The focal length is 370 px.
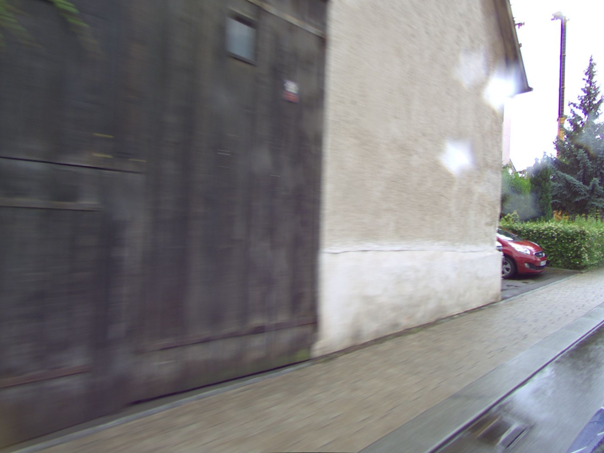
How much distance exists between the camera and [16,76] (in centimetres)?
242

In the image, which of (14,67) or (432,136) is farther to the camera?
(432,136)

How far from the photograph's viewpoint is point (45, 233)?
8.38 ft

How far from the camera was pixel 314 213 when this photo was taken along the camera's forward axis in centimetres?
398

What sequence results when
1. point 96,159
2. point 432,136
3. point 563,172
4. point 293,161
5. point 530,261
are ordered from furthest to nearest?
point 563,172 > point 530,261 > point 432,136 > point 293,161 > point 96,159

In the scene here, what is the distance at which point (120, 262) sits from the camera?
9.23 ft

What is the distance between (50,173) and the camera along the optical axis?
2.55 metres

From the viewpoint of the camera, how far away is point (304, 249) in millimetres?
3910

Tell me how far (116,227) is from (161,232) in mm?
341

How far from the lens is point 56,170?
2.54 meters

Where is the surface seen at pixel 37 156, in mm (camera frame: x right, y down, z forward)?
(-1722, -443, 2486)

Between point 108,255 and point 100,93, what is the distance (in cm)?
111

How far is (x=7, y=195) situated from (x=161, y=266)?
1.08 metres

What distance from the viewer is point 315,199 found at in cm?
396

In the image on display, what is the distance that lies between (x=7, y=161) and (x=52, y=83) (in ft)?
1.87

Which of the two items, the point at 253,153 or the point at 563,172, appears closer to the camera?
the point at 253,153

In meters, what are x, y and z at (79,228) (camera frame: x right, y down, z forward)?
(-1.56, 0.01, 2.68)

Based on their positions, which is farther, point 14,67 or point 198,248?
point 198,248

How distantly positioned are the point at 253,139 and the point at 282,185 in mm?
525

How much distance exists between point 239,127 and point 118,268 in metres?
1.52

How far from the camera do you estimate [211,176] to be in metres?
3.28

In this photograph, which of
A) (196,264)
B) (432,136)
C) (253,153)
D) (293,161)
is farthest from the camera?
(432,136)

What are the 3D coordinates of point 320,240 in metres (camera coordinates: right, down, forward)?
(0.20, 0.15, 4.06)
